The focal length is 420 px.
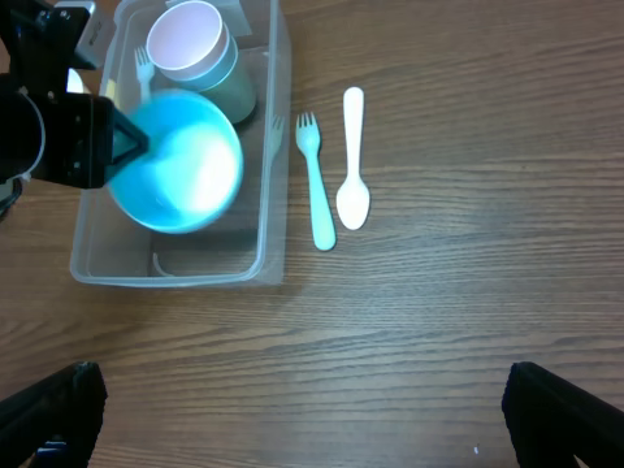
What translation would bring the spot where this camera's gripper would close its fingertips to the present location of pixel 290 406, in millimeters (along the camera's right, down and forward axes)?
(-17, 124, 294)

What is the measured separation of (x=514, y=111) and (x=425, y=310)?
214 mm

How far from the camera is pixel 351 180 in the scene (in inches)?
17.00

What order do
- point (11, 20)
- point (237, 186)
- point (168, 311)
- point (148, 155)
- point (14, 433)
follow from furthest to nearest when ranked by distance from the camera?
point (168, 311)
point (148, 155)
point (237, 186)
point (11, 20)
point (14, 433)

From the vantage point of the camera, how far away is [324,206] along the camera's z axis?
430mm

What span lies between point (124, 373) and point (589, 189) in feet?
1.591

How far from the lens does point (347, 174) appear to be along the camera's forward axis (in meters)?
0.439

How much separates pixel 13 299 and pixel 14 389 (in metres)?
0.105

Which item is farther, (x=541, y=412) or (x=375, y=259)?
(x=375, y=259)

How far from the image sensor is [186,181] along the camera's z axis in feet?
1.288

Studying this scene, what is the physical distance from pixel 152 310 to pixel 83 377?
38.5 cm

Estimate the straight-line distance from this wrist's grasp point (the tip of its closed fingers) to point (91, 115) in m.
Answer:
0.269

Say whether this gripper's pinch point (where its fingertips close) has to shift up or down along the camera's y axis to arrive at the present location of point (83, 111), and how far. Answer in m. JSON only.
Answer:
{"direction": "up", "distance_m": 0.120}

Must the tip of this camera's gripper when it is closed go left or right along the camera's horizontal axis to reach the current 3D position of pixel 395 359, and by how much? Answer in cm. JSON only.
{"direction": "right", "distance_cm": 7.8}

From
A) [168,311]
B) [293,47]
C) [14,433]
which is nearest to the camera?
[14,433]

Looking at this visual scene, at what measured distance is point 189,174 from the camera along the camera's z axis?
393mm

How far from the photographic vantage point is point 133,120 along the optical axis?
1.257 feet

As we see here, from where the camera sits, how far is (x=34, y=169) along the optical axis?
0.284m

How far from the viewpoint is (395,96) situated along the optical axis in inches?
17.73

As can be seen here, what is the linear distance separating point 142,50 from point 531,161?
0.429m

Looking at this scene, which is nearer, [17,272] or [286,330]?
[286,330]

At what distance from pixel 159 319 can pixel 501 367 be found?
333mm

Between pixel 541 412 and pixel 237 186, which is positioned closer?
pixel 541 412

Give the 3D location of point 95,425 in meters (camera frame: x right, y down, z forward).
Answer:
(-0.048, 0.043, 0.092)

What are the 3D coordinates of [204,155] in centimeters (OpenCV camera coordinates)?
(-10.0, -7.3, 39.0)

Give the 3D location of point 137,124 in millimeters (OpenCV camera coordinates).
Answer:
(-163, -102, 386)

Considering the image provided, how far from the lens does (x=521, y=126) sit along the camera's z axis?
41.1 centimetres
